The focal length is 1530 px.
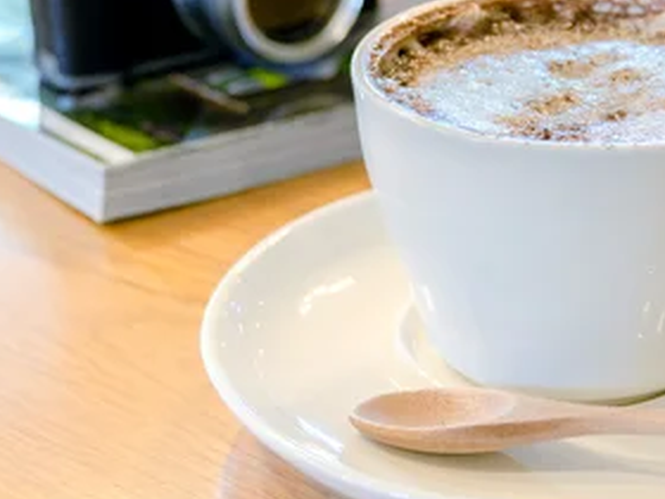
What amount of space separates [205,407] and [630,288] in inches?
5.7

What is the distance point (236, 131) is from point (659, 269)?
270mm

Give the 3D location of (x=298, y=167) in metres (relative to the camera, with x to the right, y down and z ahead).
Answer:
(-0.01, -0.04, 0.65)

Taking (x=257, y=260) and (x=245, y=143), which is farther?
(x=245, y=143)

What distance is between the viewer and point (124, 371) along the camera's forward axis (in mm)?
507

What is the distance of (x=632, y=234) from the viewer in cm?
40

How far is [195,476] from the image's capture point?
0.45 metres

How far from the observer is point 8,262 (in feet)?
1.93

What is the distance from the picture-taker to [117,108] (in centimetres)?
68

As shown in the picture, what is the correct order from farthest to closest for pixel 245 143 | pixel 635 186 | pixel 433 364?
pixel 245 143 → pixel 433 364 → pixel 635 186

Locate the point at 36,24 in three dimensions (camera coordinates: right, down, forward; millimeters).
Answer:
(-134, -102, 691)

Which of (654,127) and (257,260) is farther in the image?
(257,260)

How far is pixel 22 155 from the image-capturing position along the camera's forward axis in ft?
2.17

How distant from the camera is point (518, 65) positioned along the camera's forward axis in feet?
1.49

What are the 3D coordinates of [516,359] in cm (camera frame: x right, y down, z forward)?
(5, 3, 43)

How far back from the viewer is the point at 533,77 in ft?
1.47

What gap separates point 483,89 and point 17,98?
306 mm

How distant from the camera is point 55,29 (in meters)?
0.68

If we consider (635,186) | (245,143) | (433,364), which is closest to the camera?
(635,186)

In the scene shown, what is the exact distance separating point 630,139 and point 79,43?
1.14 ft

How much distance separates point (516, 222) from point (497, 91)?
0.05m

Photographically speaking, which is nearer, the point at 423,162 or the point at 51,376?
the point at 423,162

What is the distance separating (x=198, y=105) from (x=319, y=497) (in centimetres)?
28
